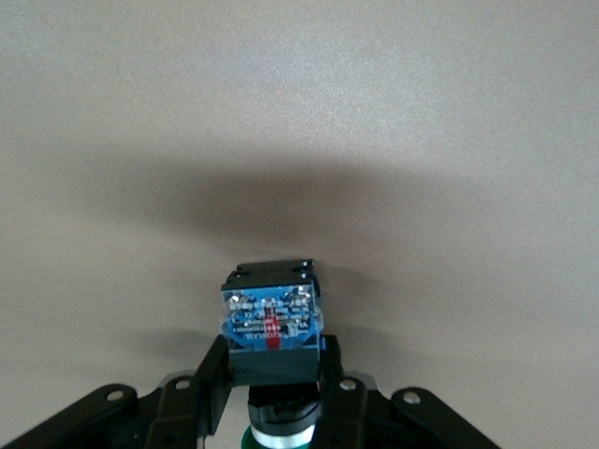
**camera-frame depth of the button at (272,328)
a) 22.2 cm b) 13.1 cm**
b

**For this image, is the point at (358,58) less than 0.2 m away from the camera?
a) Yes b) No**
a

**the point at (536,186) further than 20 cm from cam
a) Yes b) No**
b

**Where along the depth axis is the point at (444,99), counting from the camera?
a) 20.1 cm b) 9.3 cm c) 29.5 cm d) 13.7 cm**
d

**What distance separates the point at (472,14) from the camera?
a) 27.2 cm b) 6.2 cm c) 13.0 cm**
c

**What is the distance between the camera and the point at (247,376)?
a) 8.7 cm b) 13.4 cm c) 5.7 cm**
b

